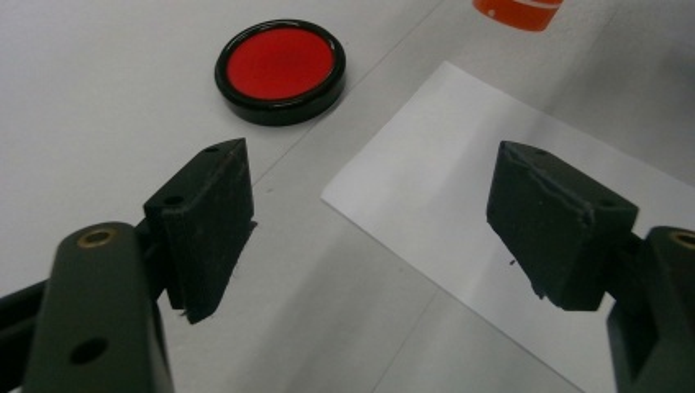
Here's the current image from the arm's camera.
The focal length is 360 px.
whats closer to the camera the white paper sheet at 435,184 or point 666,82 Should be the white paper sheet at 435,184.
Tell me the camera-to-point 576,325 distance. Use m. 0.127 m, roughly.
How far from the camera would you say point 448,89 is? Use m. 0.184 m, roughly.
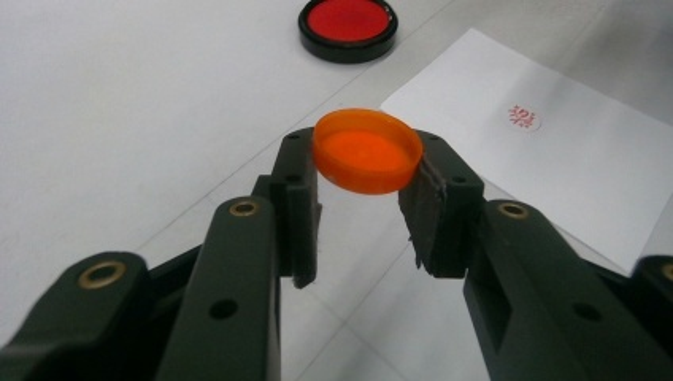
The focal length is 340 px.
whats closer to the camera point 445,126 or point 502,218 Should be point 502,218.
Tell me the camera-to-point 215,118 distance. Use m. 0.200 m, roughly.
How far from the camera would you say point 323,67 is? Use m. 0.225 m, roughly.
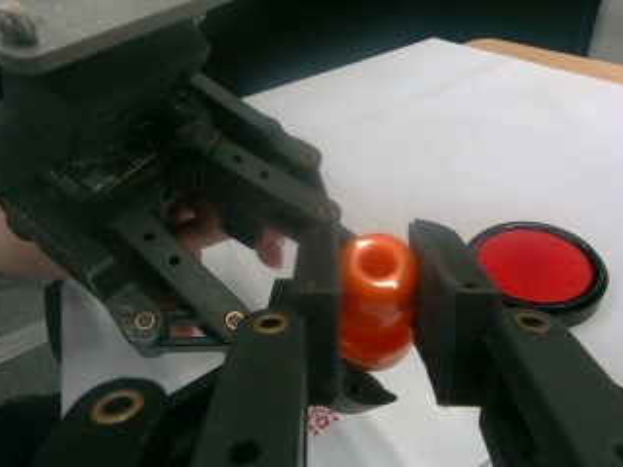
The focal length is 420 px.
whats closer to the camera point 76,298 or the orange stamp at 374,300 Should be the orange stamp at 374,300.
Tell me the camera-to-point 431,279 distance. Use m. 0.083 m, roughly.
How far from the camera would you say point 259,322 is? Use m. 0.070 m, roughly.
